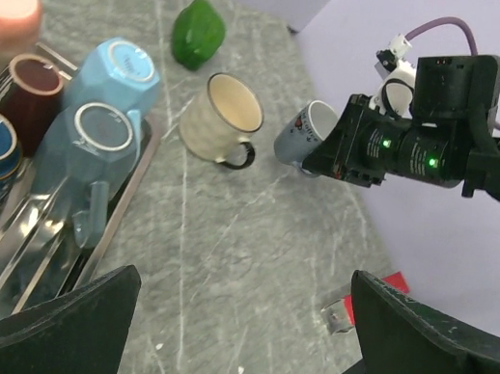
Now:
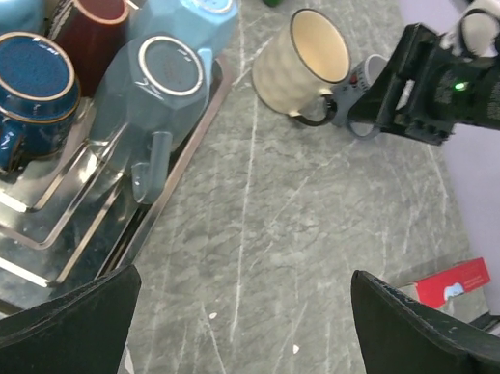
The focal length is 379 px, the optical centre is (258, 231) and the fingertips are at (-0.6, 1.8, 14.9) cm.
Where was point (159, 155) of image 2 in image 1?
[98, 202]
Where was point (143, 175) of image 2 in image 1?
[84, 222]
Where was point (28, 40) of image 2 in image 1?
out of view
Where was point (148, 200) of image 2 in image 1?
[90, 244]
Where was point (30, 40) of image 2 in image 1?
out of view
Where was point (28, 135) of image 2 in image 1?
out of view
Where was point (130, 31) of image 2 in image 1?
[66, 100]
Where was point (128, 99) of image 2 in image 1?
[67, 156]
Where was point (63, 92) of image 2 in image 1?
[6, 153]
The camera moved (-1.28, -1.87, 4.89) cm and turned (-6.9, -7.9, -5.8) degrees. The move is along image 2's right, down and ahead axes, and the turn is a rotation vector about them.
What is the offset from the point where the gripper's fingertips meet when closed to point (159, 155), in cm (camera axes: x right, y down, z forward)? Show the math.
Same point in image 1: (98, 202)
Lens distortion: small
Corrected for the turn = (98, 202) rotated by (6.9, 7.9, 5.8) degrees = (160, 145)
Shift in y = 145 - 155 = -10 px
Pixels from centre = 145 - 231 = -86 px
Depth = (focal length · move down - pixels from centre · move ahead) / shift = (379 · (-1.87) - (-86) · 4.89) / (-10) = (-708.73 - (-420.54)) / (-10) = -288.19 / (-10) = 28.8 cm
Right of the camera = (x - centre x) · depth / focal length = (159 - 258) · 28.8 / 379 = -7.5 cm
Down from the camera = (y - centre y) · depth / focal length = (155 - 231) · 28.8 / 379 = -5.8 cm
Offset = (right, down, depth) - fingertips = (-7.5, -5.8, 28.8) - (-0.6, 1.8, 14.9) = (-6.9, -7.6, 13.9) cm
Would closing now pinch that exact spot? no
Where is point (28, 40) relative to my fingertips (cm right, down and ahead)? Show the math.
Same point in image 1: out of view, so can't triangulate
Depth by eye ≈ 24.9 cm
Right of the camera ≈ -15.3 cm
Down from the camera ≈ -12.8 cm
Offset = (right, down, depth) - fingertips = (-15.3, -12.8, 24.9) - (-0.6, 1.8, 14.9) = (-14.7, -14.6, 10.0) cm
Would closing now pinch that exact spot? no
